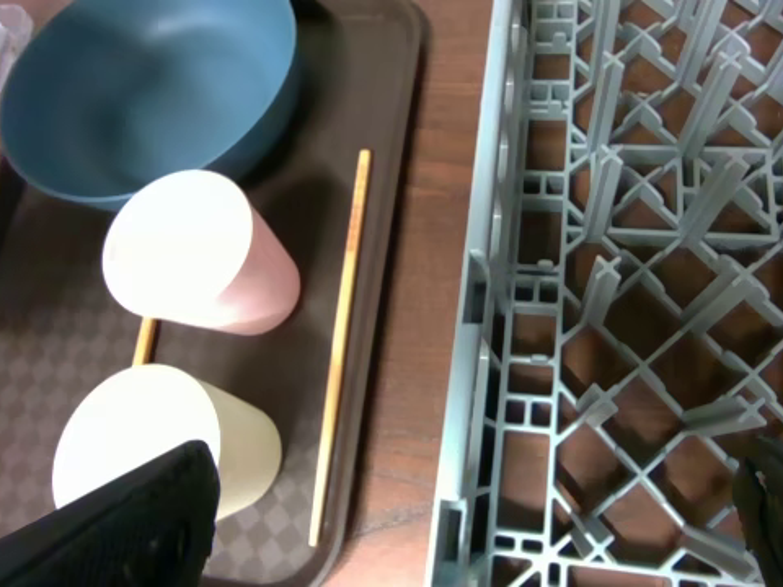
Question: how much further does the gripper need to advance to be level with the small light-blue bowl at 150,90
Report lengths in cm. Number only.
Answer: 34.5

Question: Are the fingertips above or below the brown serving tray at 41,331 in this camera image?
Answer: below

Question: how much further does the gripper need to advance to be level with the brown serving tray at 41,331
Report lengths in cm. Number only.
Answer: 22.9

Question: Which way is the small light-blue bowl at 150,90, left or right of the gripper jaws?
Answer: left

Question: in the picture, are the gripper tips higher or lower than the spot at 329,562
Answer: higher

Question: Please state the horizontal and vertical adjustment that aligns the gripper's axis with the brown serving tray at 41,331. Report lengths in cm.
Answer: left 28.1 / down 9.7

